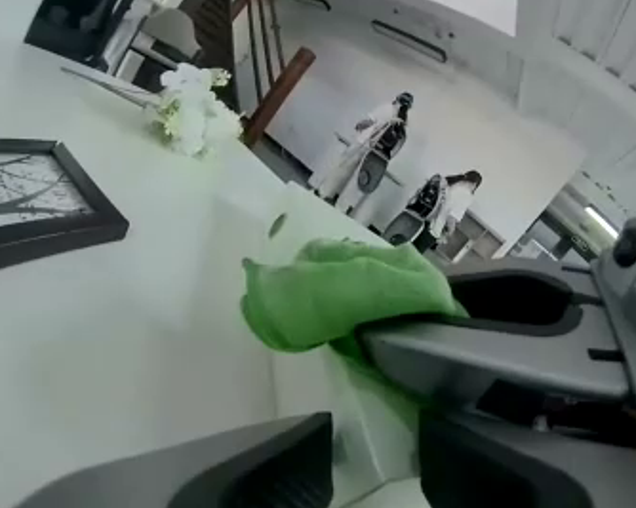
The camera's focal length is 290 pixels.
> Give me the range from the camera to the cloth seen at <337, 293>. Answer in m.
0.103 m
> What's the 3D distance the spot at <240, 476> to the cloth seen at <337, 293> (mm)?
65 mm
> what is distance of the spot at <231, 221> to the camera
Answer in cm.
30.7 cm
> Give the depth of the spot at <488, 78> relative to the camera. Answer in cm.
293.4 cm
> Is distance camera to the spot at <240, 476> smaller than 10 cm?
yes
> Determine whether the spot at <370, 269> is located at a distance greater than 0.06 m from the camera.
yes
